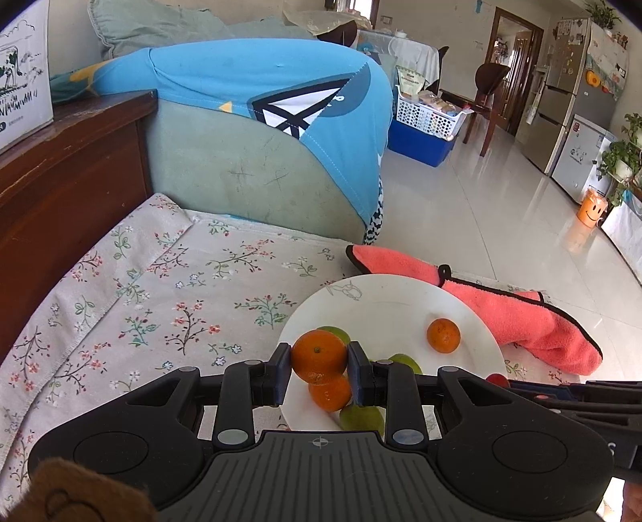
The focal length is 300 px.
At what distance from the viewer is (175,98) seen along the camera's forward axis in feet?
0.963

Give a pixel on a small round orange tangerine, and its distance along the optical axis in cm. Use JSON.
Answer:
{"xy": [319, 355], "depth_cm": 13.7}

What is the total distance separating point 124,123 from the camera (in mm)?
255

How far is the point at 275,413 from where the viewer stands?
207 millimetres

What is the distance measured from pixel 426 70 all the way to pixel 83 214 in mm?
2421

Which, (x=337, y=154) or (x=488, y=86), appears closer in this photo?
(x=337, y=154)

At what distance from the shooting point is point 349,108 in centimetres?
28.0

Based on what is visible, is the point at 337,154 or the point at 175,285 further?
the point at 337,154

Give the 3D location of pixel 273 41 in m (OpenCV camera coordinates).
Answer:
(-0.054, -0.263, 0.254)

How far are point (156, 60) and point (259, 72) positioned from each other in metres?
0.152

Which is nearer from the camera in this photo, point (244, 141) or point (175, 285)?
point (175, 285)

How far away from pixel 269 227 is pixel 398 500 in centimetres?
36.2

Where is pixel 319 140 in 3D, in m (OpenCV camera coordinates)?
(-0.002, -0.151, 0.306)

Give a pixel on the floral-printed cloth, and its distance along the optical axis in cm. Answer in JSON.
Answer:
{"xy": [132, 297], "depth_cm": 27.1}

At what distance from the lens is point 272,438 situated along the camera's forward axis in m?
0.060

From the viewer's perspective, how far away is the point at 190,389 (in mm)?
82

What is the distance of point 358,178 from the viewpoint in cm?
33.2

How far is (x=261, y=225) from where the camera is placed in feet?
1.244

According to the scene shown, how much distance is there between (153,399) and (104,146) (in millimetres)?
317
